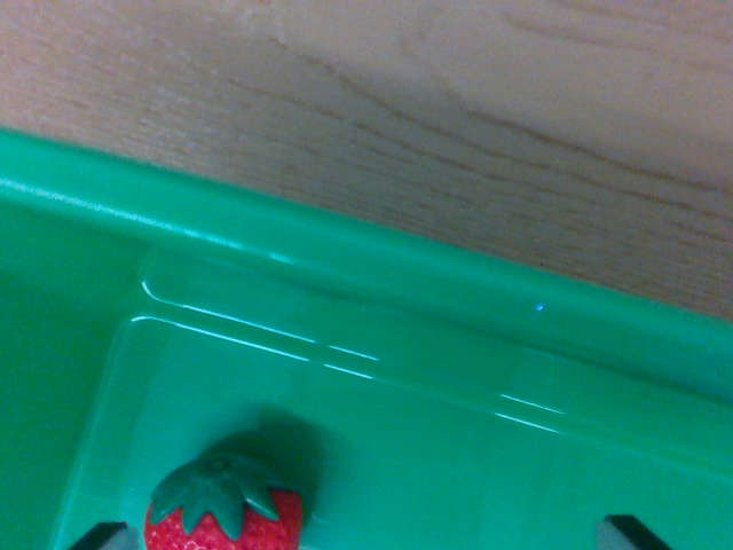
depth of the spot at pixel column 234, row 172
Use centimetres. Digits only. 25
Give me the depth of the spot at pixel column 636, row 189. Use centimetres. Digits only. 24
How far is the spot at pixel column 126, row 509 away from the spot at pixel column 84, row 93, in centimetres? Digits only. 15
i need the depth for the spot at pixel column 344, row 379
Use centimetres. Digits only. 24
how far the spot at pixel column 344, row 379 from the spot at pixel column 234, row 172
Use centimetres. Digits only. 8
In this image, which is closer: the spot at pixel column 444, row 175 or the spot at pixel column 85, row 280? spot at pixel column 85, row 280
